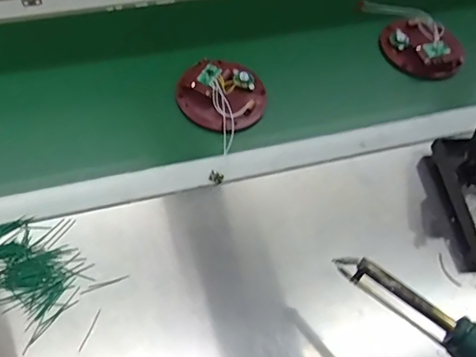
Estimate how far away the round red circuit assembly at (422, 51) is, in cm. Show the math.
Endpoints: (378, 40), (465, 60)
Real span ≈ 13.5 cm
Span in pixels = √((465 - 378)² + (60 - 40)²) = 89 px
Focal length ≈ 450 px
Depth = focal length × real span / span in pixels = 450 × 13.5 / 89 = 68.3 cm
